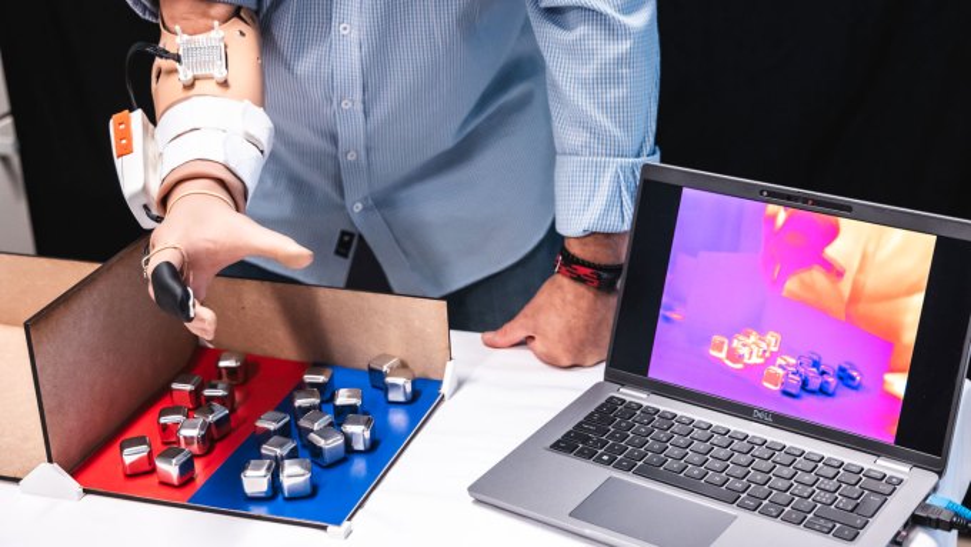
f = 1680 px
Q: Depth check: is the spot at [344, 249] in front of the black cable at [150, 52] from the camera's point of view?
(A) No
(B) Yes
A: (A) No
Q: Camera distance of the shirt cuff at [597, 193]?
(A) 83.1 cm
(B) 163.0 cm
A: (B) 163.0 cm
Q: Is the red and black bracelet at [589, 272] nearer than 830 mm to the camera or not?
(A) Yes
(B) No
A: (B) No
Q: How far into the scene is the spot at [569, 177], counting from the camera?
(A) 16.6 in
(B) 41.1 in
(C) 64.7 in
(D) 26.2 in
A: (C) 64.7 in
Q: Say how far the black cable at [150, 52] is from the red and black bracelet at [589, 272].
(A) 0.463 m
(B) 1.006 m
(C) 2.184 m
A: (A) 0.463 m
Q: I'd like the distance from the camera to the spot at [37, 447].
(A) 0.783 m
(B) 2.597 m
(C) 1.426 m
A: (C) 1.426 m
